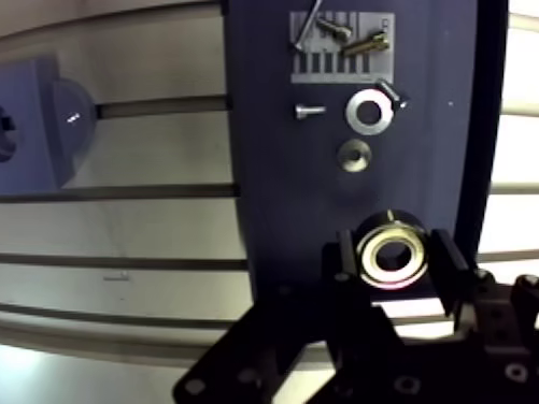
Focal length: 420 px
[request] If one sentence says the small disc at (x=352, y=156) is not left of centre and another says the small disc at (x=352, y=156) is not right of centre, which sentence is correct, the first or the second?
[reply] the first
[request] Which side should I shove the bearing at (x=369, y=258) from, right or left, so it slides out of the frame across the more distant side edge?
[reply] right
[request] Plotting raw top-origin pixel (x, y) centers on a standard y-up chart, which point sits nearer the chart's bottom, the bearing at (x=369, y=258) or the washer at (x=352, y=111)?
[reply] the washer
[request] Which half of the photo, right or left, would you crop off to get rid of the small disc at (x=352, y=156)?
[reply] right
